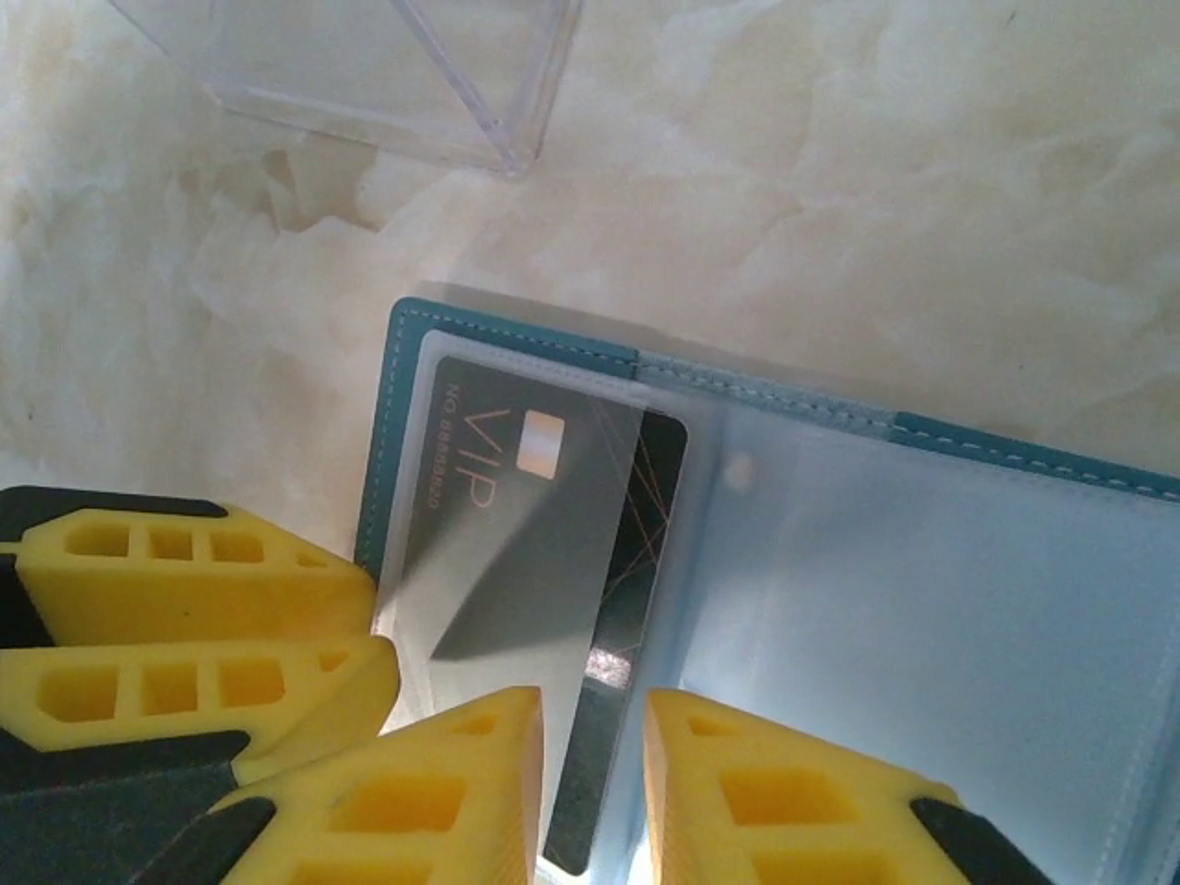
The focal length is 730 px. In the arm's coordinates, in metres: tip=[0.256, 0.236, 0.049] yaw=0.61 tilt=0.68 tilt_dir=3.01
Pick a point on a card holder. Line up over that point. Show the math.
Card holder: pixel (911, 589)
Spot straight below the gripper: (696, 657)
Offset right in the image: about 0.033 m
Offset up in the image: about 0.014 m
Image right, in the arm's axes = (cos(yaw), sin(yaw)) = (cos(0.61), sin(0.61)) = (0.820, 0.573)
Image up, in the arm's axes = (-sin(yaw), cos(yaw)) = (-0.573, 0.820)
Move = offset right * image right + offset up * image up = 0.033 * (0.820, 0.573) + 0.014 * (-0.573, 0.820) = (0.019, 0.030) m
Target = tip + move = (0.256, 0.236) + (0.019, 0.030) = (0.275, 0.266) m
Length of the move = sqrt(0.019^2 + 0.030^2) = 0.036 m
Lined up before the move (within 0.02 m)? 0.036 >= 0.02, so no
